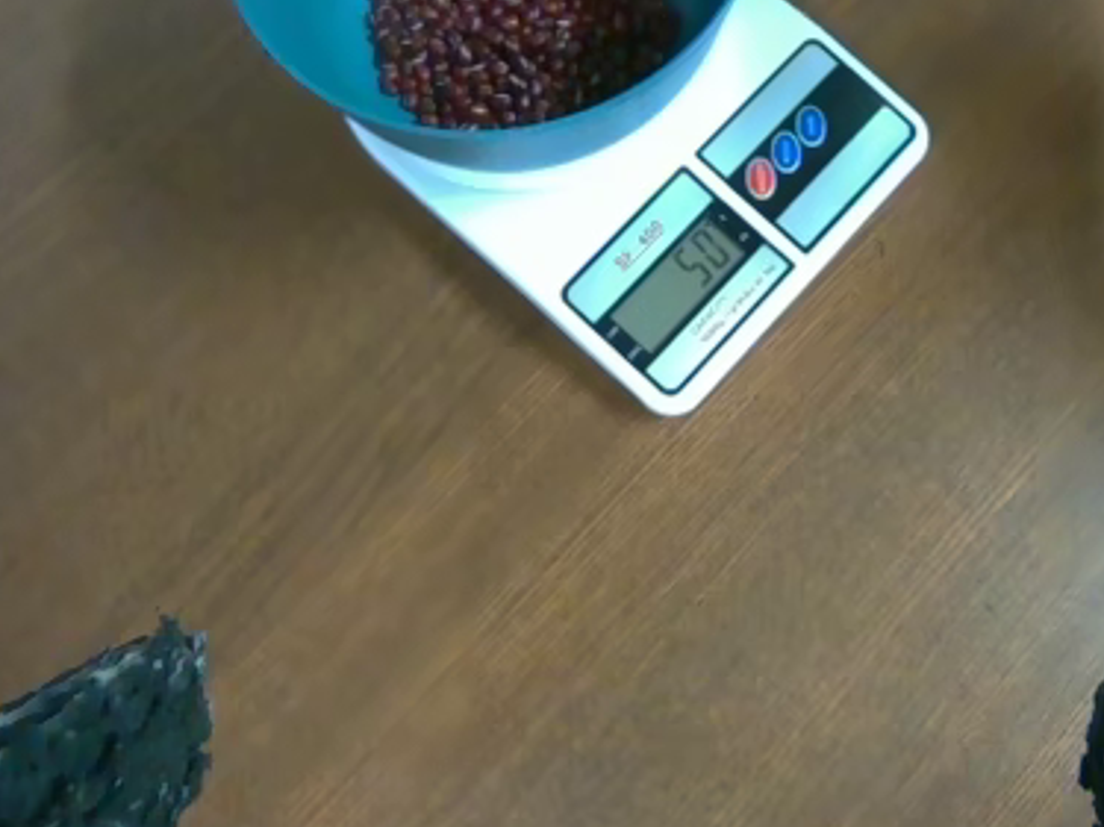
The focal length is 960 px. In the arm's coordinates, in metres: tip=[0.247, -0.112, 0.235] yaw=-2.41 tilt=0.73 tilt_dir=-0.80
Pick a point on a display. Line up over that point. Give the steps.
Display: at (693, 275)
Where the gripper would land: (686, 650)
Offset right in the picture ≈ 0.002 m
Offset up in the picture ≈ 0.131 m
Picture right, in the arm's axes = (cos(yaw), sin(yaw)) = (cos(-2.41), sin(-2.41)) = (-0.744, -0.668)
Picture up, in the arm's axes = (-sin(yaw), cos(yaw)) = (0.668, -0.744)
Move = offset right × picture right + offset up × picture up = 0.002 × (-0.744, -0.668) + 0.131 × (0.668, -0.744) = (0.086, -0.099) m
Target = tip + move = (0.247, -0.112) + (0.086, -0.099) = (0.333, -0.211) m
Length of the move = √(0.086² + (-0.099)²) = 0.131 m
Lined up before moving (within 0.02 m)? 0.131 ≥ 0.02, so no
